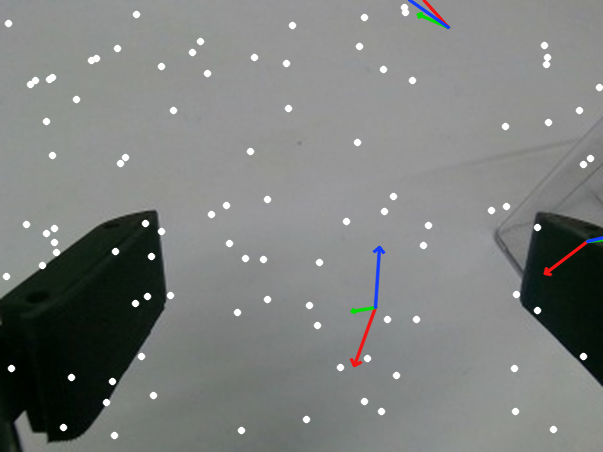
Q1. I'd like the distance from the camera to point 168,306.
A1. 168 millimetres

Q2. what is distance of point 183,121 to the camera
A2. 227 millimetres

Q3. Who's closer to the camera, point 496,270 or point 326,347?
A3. point 326,347

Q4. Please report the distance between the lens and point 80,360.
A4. 68 millimetres

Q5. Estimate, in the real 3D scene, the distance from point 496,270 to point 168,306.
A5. 154 millimetres

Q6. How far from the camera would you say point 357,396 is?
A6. 158 millimetres

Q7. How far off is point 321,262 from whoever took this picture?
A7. 187 millimetres

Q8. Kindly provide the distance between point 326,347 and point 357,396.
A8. 22 millimetres

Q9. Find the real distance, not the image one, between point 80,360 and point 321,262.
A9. 128 millimetres

